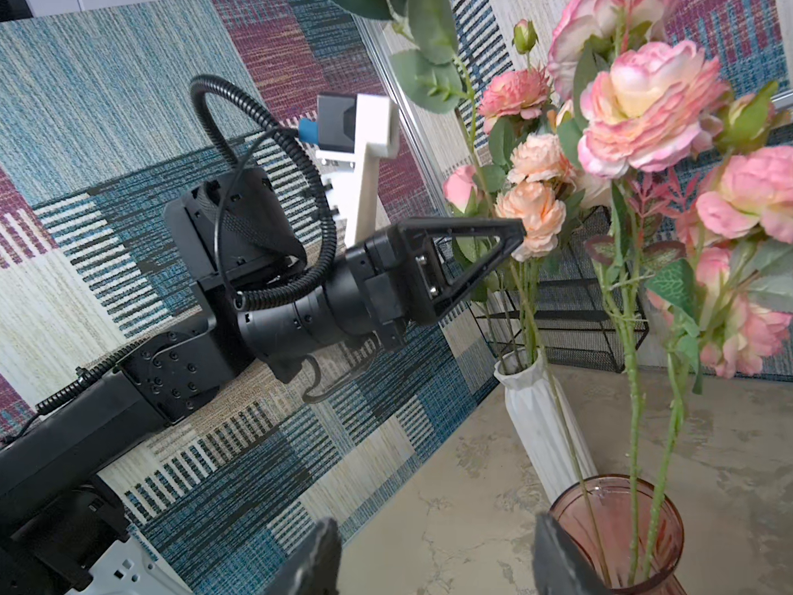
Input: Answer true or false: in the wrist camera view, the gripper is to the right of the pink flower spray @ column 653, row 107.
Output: False.
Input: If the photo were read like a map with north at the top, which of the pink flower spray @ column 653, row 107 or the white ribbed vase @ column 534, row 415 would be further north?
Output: The pink flower spray.
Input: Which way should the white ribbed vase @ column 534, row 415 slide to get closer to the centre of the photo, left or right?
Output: Left.
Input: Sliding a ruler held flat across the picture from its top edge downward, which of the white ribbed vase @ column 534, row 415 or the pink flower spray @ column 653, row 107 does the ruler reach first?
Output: The pink flower spray.
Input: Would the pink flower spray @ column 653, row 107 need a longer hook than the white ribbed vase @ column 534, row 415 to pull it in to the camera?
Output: No.
